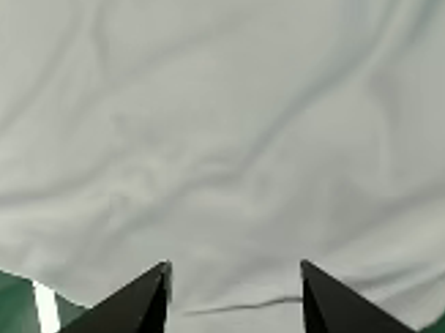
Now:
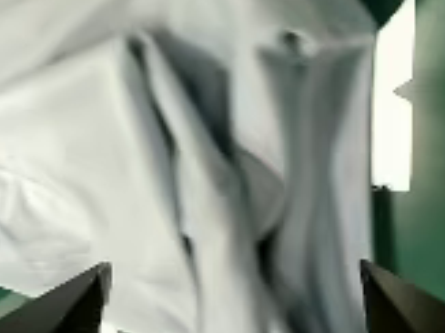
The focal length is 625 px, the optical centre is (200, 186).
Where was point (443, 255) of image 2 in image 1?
out of view
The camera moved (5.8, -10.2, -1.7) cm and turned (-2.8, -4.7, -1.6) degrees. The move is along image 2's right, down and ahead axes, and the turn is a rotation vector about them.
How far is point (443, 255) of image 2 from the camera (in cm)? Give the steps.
In image 1: out of view, so can't triangulate
Depth by eye ~ 18.8 cm
